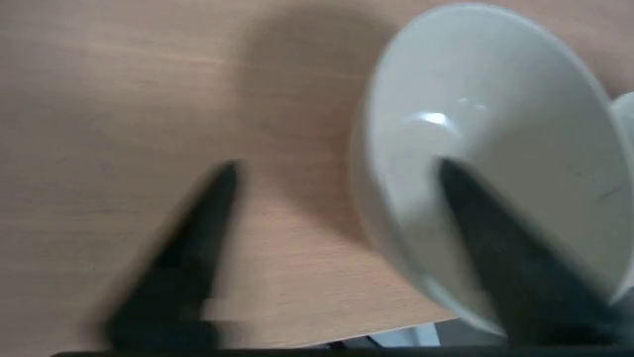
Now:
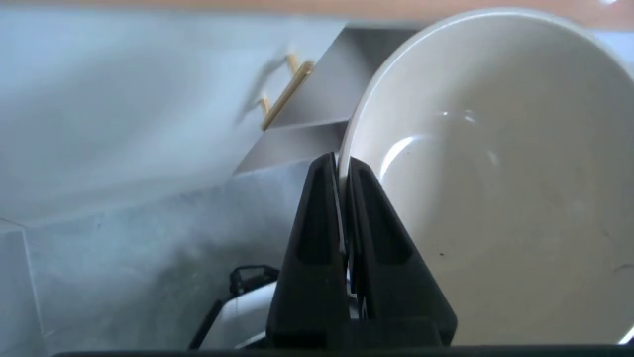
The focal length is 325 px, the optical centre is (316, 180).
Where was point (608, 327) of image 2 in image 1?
out of view
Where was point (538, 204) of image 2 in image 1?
out of view
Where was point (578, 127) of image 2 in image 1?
out of view
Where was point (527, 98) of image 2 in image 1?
out of view
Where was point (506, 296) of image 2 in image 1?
out of view
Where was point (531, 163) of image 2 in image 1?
out of view
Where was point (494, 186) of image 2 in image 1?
out of view
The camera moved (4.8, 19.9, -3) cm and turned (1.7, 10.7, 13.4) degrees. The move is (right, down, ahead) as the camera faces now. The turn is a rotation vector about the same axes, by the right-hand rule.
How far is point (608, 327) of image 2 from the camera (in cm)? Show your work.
Match in image 1: out of view, so can't triangulate
Depth by eye ≈ 13.1 cm
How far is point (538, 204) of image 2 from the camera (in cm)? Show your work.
Match in image 1: out of view, so can't triangulate
Depth by eye ≈ 16.7 cm
